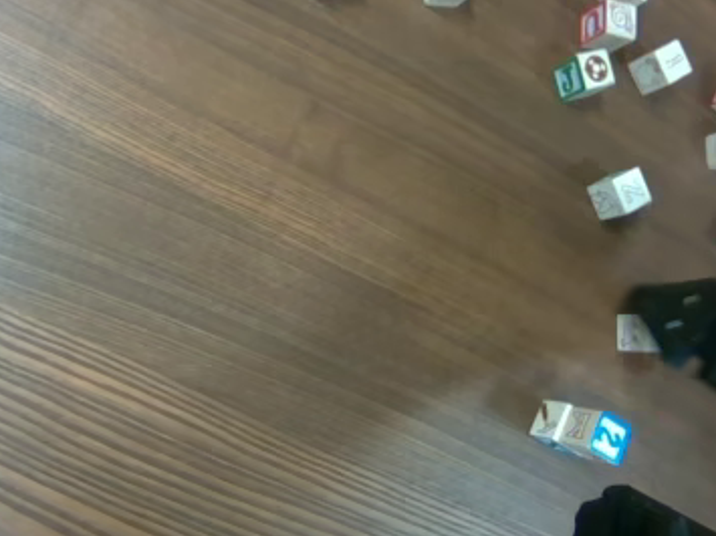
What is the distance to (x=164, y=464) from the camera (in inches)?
15.95

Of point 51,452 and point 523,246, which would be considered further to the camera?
point 523,246

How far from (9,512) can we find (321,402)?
8.29 inches

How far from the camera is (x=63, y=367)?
38.7 centimetres

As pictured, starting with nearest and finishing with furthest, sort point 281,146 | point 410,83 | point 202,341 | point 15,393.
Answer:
point 15,393, point 202,341, point 281,146, point 410,83

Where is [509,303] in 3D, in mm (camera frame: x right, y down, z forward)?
(115, 28, 524)

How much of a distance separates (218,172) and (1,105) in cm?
14.4

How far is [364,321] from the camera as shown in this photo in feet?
1.55

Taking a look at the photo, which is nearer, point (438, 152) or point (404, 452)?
point (404, 452)

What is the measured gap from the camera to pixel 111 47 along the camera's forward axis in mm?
423

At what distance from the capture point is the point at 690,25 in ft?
2.09

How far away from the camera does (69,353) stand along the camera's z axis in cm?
39.0

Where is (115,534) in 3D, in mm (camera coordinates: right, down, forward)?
(-151, 168, 388)

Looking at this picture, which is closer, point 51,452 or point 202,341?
point 51,452

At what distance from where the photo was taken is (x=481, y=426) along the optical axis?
0.50 metres

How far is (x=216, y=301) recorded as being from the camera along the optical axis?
431mm

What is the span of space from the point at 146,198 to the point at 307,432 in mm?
192

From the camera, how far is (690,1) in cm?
63.9

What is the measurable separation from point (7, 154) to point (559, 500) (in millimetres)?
470

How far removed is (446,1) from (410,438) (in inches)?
13.10

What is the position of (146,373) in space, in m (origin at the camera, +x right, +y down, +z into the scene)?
(-0.137, 0.068, 0.407)

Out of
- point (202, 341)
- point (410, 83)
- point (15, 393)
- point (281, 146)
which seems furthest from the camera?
point (410, 83)

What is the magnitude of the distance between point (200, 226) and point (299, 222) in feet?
0.23
